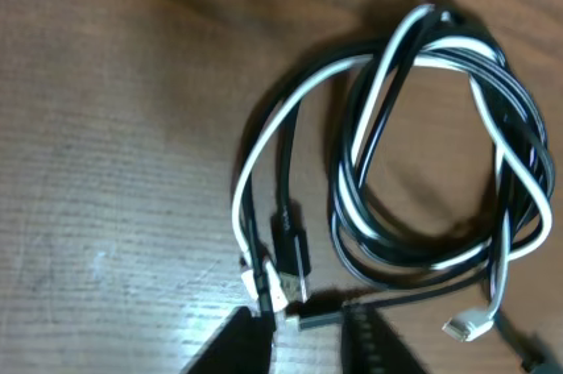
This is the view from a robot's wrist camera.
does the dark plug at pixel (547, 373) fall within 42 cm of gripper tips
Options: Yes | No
Yes
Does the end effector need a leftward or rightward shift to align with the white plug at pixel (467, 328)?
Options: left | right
right
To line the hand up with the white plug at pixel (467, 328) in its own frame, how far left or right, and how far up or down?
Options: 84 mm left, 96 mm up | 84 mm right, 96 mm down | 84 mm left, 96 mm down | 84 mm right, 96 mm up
84 mm right, 96 mm down
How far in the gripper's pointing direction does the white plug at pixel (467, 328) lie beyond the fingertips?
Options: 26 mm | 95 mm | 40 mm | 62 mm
95 mm
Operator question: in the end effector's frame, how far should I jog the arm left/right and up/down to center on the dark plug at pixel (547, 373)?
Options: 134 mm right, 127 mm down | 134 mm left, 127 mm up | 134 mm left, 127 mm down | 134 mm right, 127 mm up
134 mm right, 127 mm down
